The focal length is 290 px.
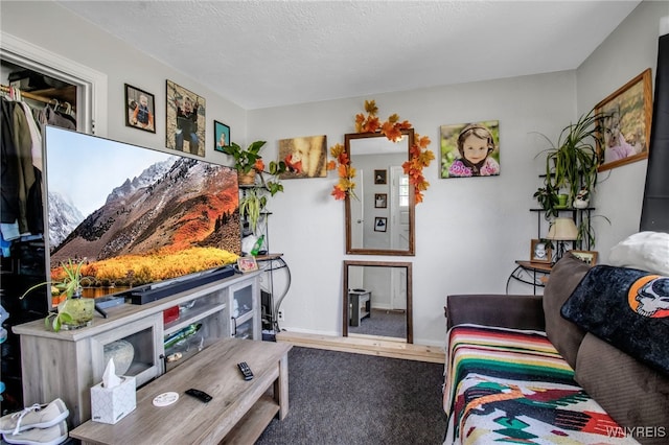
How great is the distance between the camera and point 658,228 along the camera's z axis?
54.0 inches

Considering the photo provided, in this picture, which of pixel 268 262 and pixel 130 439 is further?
pixel 268 262

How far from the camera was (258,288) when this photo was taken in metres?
2.46

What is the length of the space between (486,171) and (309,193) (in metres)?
1.59

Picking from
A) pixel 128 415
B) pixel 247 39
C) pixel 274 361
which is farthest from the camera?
pixel 247 39

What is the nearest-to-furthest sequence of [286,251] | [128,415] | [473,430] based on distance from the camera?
[473,430], [128,415], [286,251]

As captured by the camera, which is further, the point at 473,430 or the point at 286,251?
the point at 286,251

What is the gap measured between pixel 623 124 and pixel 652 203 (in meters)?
0.61

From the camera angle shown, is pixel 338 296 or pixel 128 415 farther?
pixel 338 296

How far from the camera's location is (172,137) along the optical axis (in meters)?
2.23

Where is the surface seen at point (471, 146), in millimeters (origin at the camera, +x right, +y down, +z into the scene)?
(1157, -638, 2473)

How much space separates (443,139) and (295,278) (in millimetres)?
1904

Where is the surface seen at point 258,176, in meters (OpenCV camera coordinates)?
(-0.78, -0.48, 3.03)

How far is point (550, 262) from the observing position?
225 cm

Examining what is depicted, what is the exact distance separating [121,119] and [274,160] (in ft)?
4.49

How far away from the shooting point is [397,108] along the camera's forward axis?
8.72 ft

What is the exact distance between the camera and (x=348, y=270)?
2.78 meters

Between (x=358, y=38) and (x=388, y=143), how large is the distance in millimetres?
977

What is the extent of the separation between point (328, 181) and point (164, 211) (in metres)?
1.49

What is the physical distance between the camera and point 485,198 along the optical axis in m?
2.48

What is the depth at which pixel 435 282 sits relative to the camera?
2588 mm

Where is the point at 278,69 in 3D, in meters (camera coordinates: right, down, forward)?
(-0.43, -1.18, 2.27)

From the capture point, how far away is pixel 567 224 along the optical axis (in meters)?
2.00
